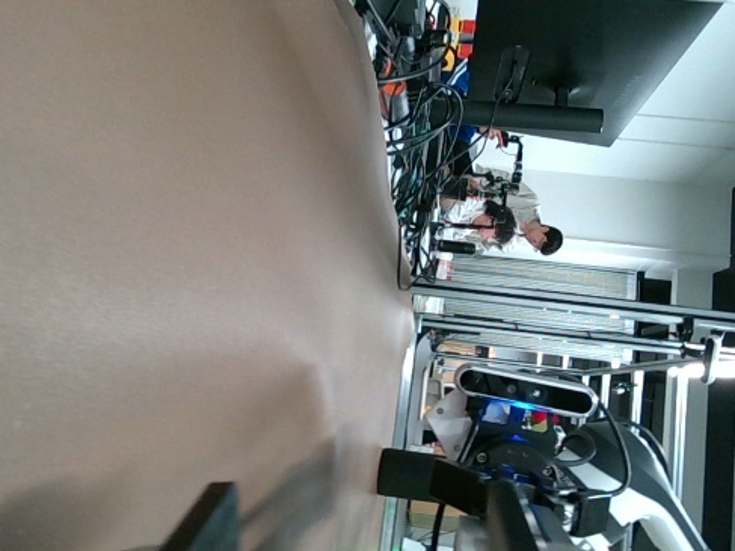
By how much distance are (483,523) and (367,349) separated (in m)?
0.462

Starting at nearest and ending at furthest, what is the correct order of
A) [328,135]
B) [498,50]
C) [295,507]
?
[328,135] → [295,507] → [498,50]

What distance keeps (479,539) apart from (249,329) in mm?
171

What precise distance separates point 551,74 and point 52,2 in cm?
90.2

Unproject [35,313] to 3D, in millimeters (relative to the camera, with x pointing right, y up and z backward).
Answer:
(-86, -10, -155)

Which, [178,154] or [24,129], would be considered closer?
[24,129]

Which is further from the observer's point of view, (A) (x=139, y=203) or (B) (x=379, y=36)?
(B) (x=379, y=36)

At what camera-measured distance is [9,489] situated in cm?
15.3

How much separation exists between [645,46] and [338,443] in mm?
699

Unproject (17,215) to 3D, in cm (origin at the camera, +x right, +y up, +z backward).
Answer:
(-8.4, 1.4, -14.5)

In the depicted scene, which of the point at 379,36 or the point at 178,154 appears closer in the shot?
the point at 178,154

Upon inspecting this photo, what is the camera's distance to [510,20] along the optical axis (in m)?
0.832

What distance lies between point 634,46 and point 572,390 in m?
0.589

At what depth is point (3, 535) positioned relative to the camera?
15.2 centimetres

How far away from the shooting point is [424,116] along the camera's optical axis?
88.6 cm

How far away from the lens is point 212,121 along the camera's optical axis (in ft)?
0.801

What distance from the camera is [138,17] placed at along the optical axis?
7.28 inches

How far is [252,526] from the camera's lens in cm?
36.8

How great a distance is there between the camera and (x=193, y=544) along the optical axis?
0.409 feet

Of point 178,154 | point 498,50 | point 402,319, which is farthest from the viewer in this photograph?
point 402,319

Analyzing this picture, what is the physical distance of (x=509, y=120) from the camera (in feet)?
3.194

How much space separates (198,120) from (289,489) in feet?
1.036

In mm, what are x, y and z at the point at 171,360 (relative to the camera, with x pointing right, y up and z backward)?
(-77, -33, -233)
